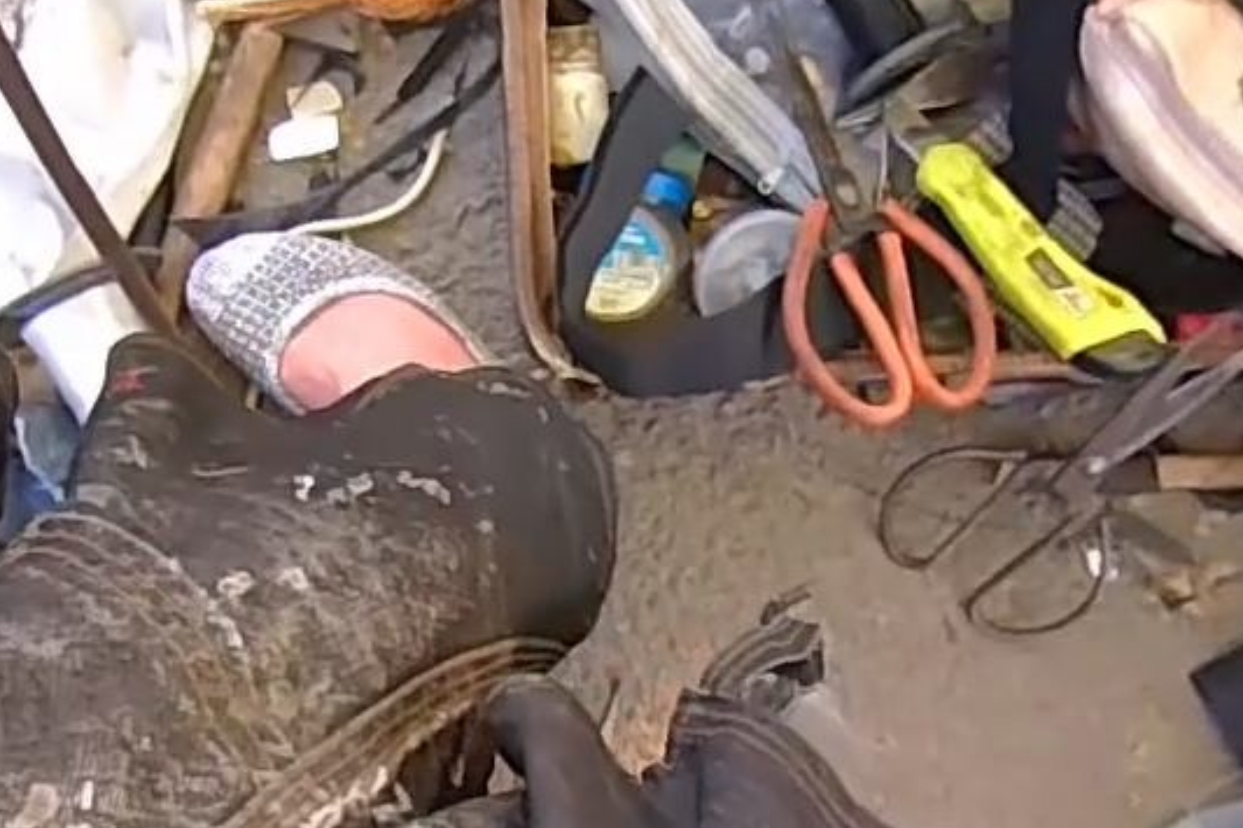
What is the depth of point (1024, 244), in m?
0.628
